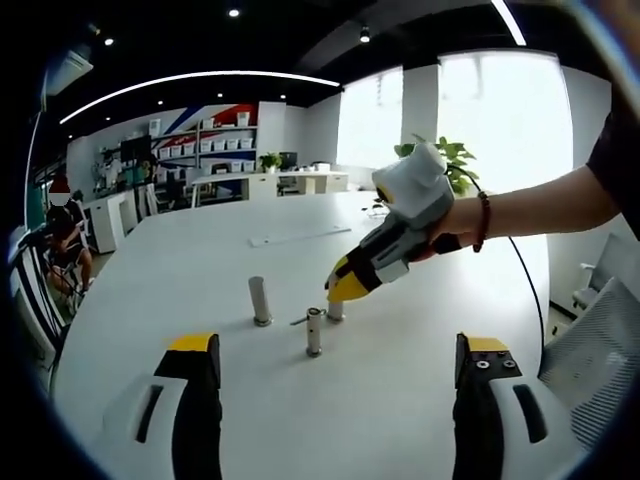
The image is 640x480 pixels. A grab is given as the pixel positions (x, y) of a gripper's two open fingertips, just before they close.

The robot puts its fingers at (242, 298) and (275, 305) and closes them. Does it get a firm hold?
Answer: Yes

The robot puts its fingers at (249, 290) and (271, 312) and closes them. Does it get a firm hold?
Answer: Yes

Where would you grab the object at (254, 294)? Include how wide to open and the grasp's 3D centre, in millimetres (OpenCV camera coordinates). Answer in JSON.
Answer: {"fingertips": [[246, 291], [274, 310]], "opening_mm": 56, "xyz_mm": [-92, 71, 246]}

